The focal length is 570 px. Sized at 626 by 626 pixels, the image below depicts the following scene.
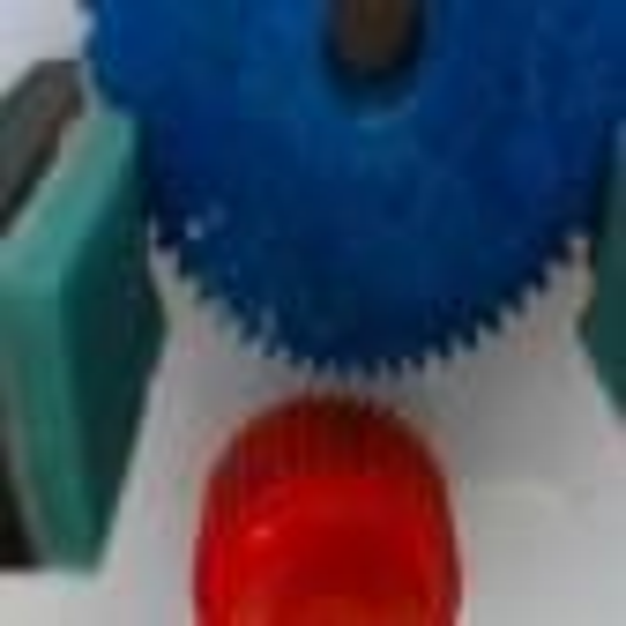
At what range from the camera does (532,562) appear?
0.31 m

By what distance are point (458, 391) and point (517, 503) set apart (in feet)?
0.28

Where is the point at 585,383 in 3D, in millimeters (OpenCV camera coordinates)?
(135, 35, 266)

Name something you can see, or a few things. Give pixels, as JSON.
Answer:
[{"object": "blue gear", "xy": [353, 167]}]

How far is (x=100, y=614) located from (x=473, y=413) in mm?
262

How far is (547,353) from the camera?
10.19 inches

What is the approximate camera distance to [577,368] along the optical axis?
0.863ft

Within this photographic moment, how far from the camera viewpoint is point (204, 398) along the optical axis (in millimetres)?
267

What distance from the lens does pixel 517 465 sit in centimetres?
28.6

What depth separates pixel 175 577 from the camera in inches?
12.27

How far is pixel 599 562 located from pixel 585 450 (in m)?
0.09

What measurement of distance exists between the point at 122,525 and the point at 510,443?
0.22 metres

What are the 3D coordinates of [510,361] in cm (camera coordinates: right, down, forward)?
(9.3, 2.3, 26.1)

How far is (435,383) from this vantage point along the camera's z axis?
0.27 metres

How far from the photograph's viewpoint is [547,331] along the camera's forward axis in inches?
10.04
